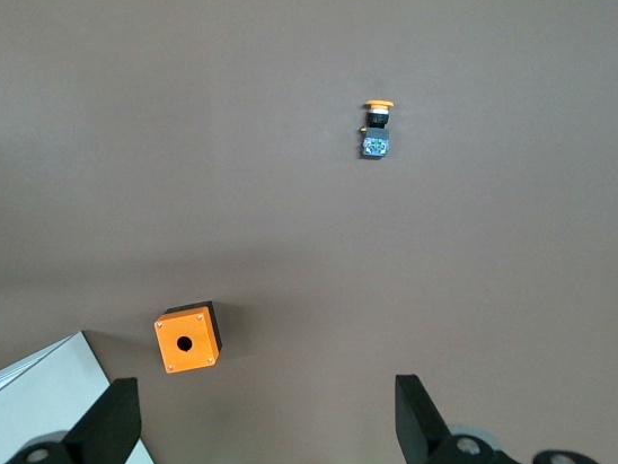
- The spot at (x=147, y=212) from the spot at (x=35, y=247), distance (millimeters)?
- About 183 mm.
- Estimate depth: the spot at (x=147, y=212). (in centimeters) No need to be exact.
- About 65 cm.
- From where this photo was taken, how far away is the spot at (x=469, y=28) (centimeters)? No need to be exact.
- About 61 cm.
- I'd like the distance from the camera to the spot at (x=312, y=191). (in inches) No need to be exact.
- About 25 in.
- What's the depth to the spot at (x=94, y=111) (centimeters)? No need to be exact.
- About 62 cm.
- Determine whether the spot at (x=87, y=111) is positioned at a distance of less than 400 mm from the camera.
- No.
